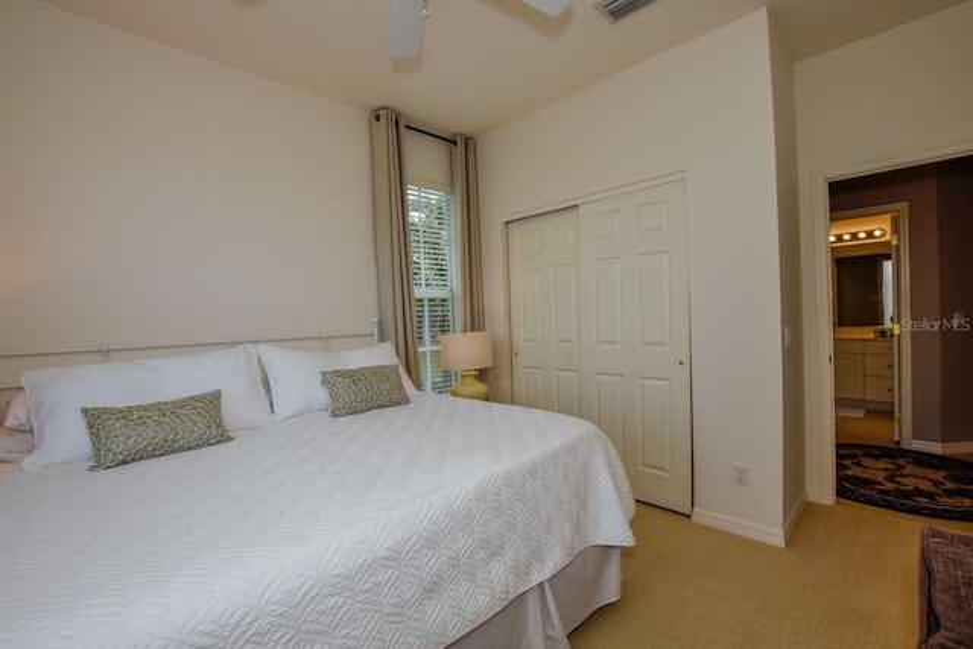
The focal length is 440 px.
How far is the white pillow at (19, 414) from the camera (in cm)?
173.6
